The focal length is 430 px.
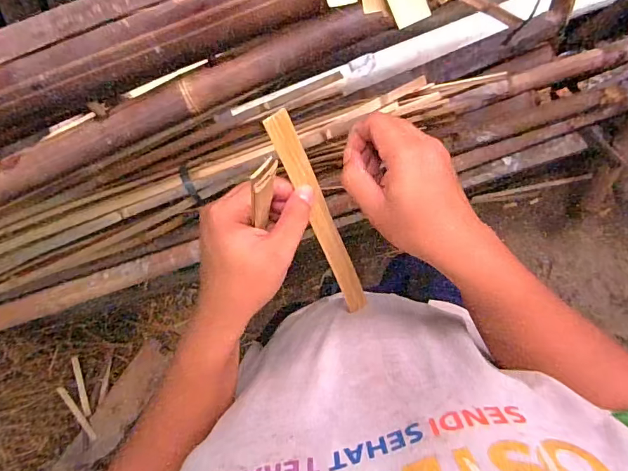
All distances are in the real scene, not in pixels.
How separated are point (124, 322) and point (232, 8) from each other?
1.481m

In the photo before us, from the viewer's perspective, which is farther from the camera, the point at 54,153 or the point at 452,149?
the point at 452,149

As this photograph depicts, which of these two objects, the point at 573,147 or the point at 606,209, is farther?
the point at 606,209

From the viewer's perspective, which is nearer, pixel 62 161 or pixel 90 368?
pixel 62 161

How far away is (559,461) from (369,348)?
0.535 feet

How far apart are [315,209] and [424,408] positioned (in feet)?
0.594

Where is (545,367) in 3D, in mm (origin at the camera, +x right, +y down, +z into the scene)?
(194, 110, 359)

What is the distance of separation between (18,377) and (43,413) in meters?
0.156

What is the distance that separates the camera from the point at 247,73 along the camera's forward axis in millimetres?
632

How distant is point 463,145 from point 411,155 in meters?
0.805

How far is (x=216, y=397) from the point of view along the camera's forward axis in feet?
1.209

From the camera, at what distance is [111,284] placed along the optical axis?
112.1cm

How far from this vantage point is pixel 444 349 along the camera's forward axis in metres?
0.339

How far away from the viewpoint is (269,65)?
2.064 feet

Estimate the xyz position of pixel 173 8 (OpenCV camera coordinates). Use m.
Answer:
(-0.104, -0.168, 0.318)

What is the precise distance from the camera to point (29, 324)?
139.8 centimetres

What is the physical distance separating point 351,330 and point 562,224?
136.3 centimetres

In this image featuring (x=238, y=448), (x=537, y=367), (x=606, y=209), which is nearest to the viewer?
(x=238, y=448)

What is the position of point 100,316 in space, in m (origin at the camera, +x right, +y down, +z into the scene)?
(-0.750, 0.285, 1.508)

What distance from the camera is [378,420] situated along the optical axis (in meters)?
0.272

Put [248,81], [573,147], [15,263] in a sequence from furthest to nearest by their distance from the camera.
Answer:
[573,147] > [15,263] > [248,81]

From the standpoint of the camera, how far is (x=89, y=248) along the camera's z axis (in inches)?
42.83

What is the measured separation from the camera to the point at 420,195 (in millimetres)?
320
